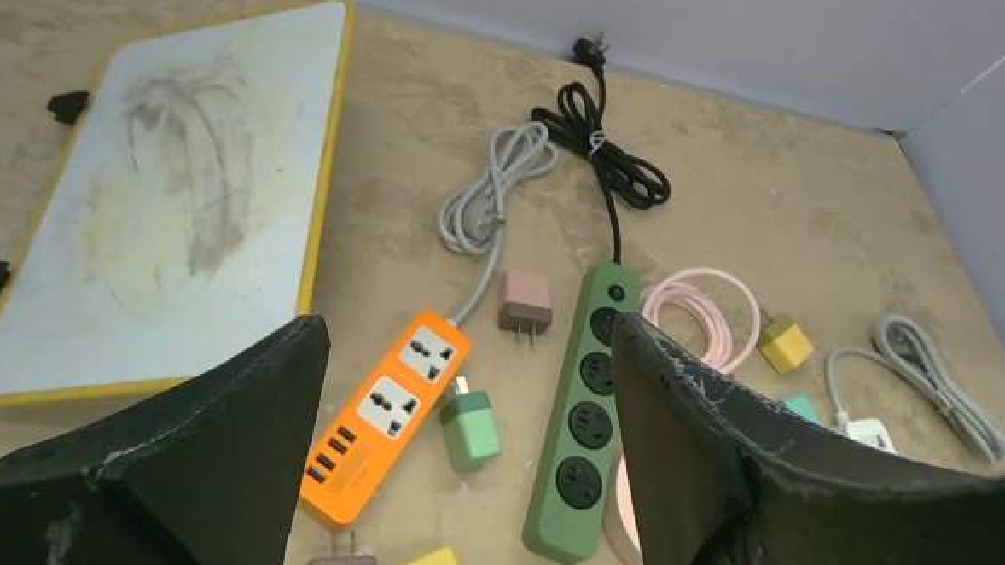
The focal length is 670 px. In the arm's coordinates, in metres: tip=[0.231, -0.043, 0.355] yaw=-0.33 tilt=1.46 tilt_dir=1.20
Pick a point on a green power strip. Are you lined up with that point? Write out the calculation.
Green power strip: pixel (562, 526)
Going straight down, the gripper lands at: (288, 559)
Error right in the picture: about 0.175 m
Error up in the picture: about 0.025 m
Picture right, in the arm's axes = (cos(yaw), sin(yaw)) = (cos(-0.33), sin(-0.33)) = (0.946, -0.324)
Picture up, in the arm's axes = (-sin(yaw), cos(yaw)) = (0.324, 0.946)
Move = error right * picture right + error up * picture up = 0.175 * (0.946, -0.324) + 0.025 * (0.324, 0.946) = (0.174, -0.033) m
New position = tip + move = (0.231, -0.043) + (0.174, -0.033) = (0.405, -0.076) m
Distance to move = sqrt(0.174^2 + (-0.033)^2) = 0.177 m
Lined up (within 0.02 m)? 0.177 >= 0.02, so no
